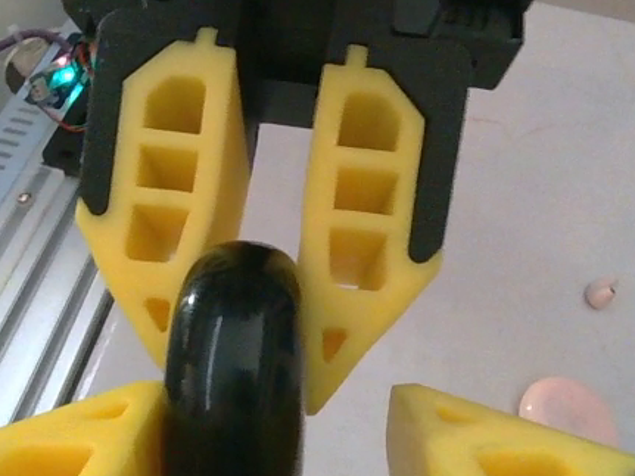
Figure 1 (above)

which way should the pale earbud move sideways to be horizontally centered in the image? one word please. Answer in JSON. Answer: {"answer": "left"}
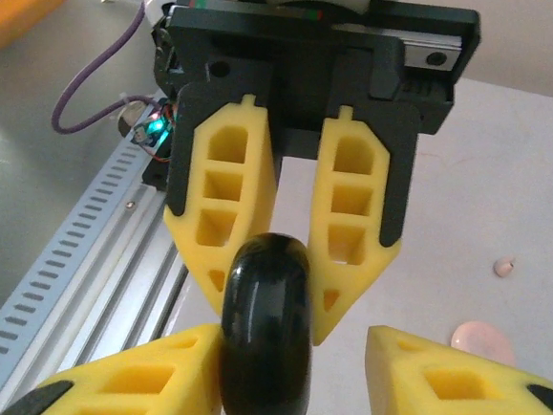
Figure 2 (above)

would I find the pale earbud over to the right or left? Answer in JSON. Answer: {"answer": "right"}
